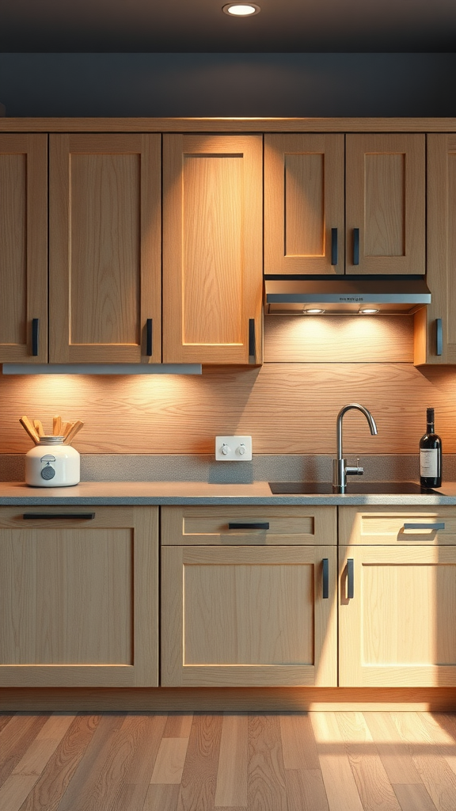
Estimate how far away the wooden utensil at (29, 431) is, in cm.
305.3
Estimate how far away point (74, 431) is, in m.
3.109
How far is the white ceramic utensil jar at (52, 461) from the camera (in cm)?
298.6
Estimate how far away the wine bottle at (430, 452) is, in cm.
307.2
